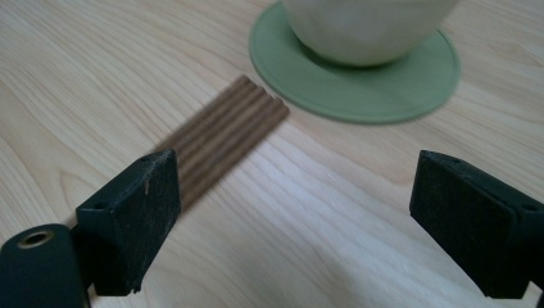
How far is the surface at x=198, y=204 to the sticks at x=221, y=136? ~4.1 centimeters
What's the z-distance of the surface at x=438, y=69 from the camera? ~20.1 centimeters
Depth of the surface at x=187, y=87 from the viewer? ~18.9 centimeters
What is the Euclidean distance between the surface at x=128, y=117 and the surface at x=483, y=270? ~18.5 centimeters
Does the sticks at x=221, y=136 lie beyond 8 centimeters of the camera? yes
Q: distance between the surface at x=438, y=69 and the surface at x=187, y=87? ~17.9 centimeters
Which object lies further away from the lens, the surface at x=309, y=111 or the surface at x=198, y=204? the surface at x=309, y=111
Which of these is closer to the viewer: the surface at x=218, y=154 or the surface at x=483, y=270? the surface at x=483, y=270
